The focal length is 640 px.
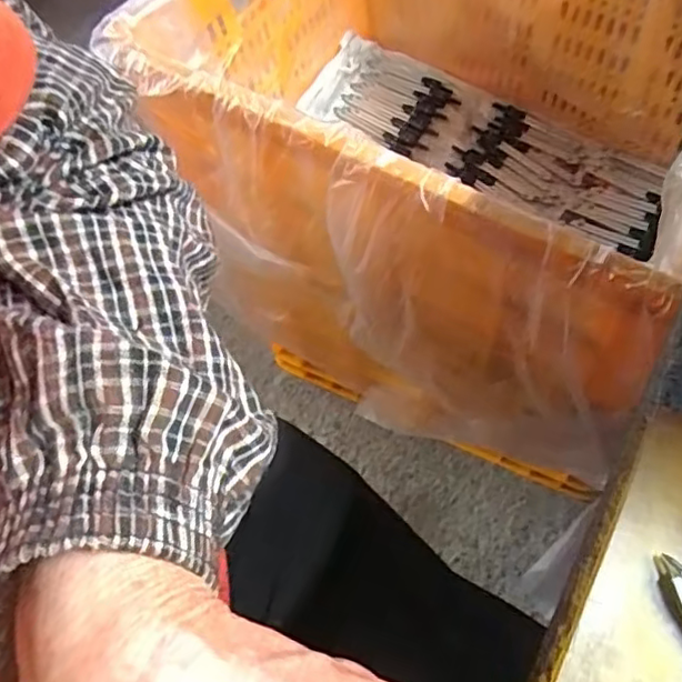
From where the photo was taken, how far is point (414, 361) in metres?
0.54

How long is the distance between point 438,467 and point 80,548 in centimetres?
73.1

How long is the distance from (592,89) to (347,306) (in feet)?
1.13

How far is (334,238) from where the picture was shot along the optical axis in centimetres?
48.3

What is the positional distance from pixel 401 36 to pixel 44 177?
60.4 cm

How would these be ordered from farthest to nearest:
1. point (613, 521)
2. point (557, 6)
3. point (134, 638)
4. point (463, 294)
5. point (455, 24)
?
1. point (455, 24)
2. point (557, 6)
3. point (463, 294)
4. point (613, 521)
5. point (134, 638)

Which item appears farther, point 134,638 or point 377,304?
point 377,304

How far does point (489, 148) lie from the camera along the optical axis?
2.316ft

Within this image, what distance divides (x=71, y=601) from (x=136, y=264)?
0.370ft

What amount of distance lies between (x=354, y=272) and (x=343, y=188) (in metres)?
0.08

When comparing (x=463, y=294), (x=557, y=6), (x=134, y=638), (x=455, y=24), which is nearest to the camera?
(x=134, y=638)

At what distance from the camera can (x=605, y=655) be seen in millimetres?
171

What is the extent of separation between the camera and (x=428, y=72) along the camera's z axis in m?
0.75

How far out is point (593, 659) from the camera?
17.0 cm

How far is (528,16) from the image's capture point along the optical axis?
630 millimetres

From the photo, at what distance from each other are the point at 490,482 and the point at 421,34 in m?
0.56

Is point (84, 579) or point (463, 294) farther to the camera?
point (463, 294)

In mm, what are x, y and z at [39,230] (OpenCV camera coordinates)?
(-98, -37, 224)

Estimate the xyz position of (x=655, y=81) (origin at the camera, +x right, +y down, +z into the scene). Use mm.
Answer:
(303, -250, 583)

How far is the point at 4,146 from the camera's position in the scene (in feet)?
0.78

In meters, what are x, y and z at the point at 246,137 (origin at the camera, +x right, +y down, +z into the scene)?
(-0.068, -0.151, 0.481)

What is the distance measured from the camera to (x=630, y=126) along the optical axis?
0.64 meters

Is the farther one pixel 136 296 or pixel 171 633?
pixel 136 296
